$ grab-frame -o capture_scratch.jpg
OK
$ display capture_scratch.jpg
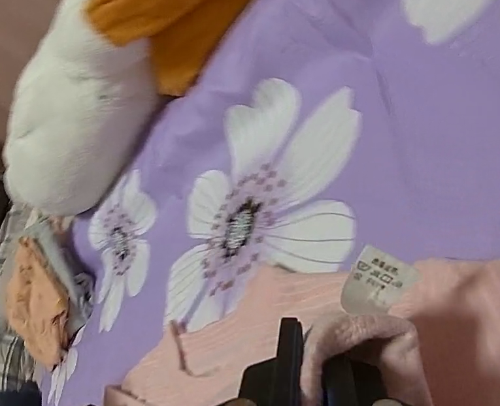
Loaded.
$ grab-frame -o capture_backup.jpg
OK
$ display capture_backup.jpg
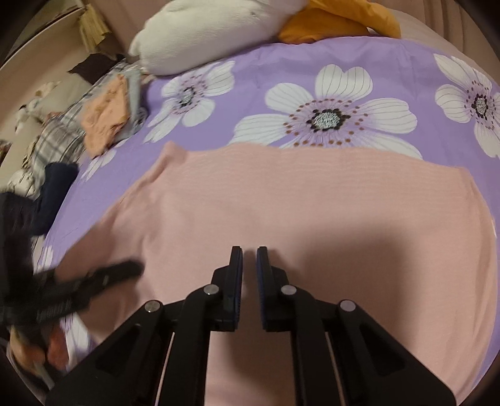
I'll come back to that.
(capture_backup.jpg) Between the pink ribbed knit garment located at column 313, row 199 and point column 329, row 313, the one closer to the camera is point column 329, row 313.
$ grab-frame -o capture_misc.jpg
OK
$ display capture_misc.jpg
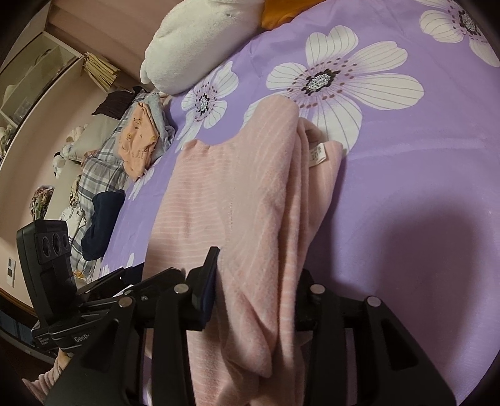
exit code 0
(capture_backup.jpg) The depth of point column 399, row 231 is 11 centimetres.
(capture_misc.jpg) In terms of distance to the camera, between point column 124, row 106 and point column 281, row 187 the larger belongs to point column 124, row 106.
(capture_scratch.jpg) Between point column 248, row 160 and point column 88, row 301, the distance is 45 centimetres.
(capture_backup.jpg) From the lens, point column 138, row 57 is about 89 centimetres away.
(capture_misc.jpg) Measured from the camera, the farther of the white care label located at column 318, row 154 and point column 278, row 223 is the white care label located at column 318, row 154.
